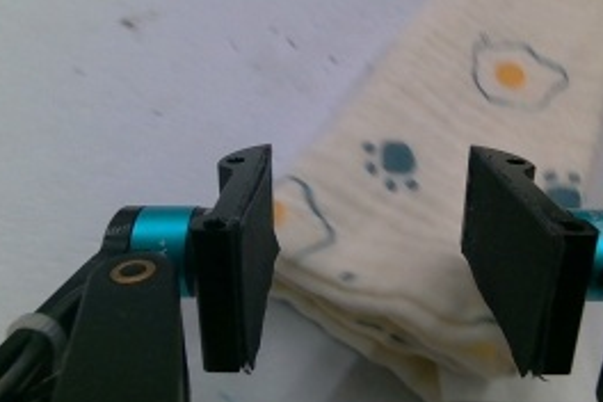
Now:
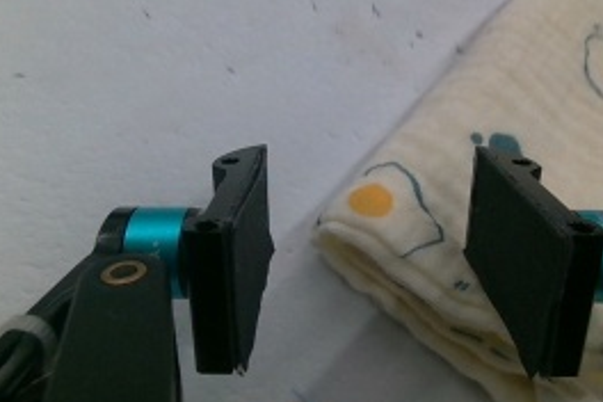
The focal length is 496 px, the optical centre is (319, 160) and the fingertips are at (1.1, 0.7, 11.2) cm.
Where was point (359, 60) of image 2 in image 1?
[277, 90]
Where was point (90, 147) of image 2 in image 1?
[30, 197]
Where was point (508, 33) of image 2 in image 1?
[399, 50]
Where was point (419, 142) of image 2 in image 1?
[316, 156]
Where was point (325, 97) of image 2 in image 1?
[245, 126]
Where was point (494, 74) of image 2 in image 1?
[386, 88]
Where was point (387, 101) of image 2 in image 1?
[302, 123]
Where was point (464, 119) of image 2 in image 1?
[357, 132]
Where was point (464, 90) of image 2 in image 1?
[359, 105]
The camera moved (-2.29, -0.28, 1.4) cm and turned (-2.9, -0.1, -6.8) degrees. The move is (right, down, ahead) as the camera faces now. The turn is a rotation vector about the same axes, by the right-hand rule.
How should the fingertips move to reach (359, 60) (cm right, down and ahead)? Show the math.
In image 1: (277, 90)
Lens distortion: small
Corrected for the turn = (277, 90) rotated by (2.9, 0.1, 6.8) degrees = (288, 60)
Shift in x = 288 - 359 = -71 px
Pixels from centre = 288 - 319 = -31 px
Depth = (focal length * move right - pixels from centre * move ahead) / shift = (496 * (-2.29) - (-31) * 1.4) / (-71) = (-1135.84 - (-43.4)) / (-71) = -1092.44 / (-71) = 15.4 cm
Right of the camera = (x - centre x) * depth / focal length = (359 - 319) * 15.4 / 496 = 1.2 cm
Down from the camera = (y - centre y) * depth / focal length = (60 - 160) * 15.4 / 496 = -3.1 cm
Offset = (right, down, depth) - fingertips = (1.2, -3.1, 15.4) - (1.1, 0.7, 11.2) = (0.1, -3.8, 4.2) cm
If I closed now, would that point be between the fingertips? no
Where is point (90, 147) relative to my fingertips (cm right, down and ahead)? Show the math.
In image 1: (30, 197)
Lens distortion: small
Corrected for the turn = (30, 197) rotated by (2.9, 0.1, 6.8) degrees = (31, 138)
Shift in x = 31 - 90 = -59 px
Pixels from centre = 31 - 319 = -288 px
Depth = (focal length * move right - pixels from centre * move ahead) / shift = (496 * (-2.29) - (-288) * 1.4) / (-59) = (-1135.84 - (-403.2)) / (-59) = -732.64 / (-59) = 12.4 cm
Right of the camera = (x - centre x) * depth / focal length = (90 - 319) * 12.4 / 496 = -5.7 cm
Down from the camera = (y - centre y) * depth / focal length = (147 - 160) * 12.4 / 496 = -0.3 cm
Offset = (right, down, depth) - fingertips = (-5.7, -0.3, 12.4) - (1.1, 0.7, 11.2) = (-6.8, -1.0, 1.2) cm
If I closed now, would that point be between the fingertips? no
